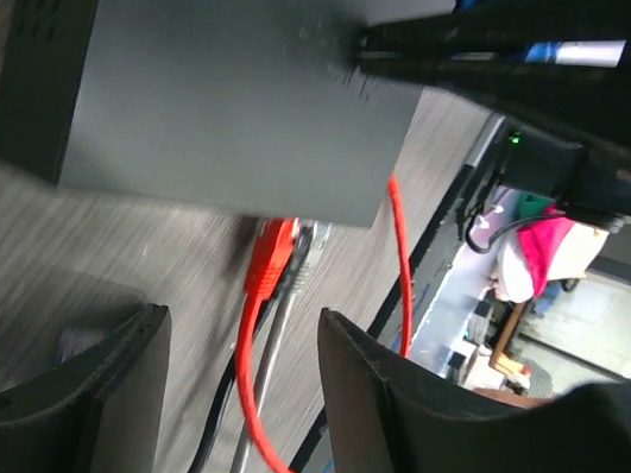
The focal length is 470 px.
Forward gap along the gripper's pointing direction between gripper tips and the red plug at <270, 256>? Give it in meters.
I'd say 0.025 meters.
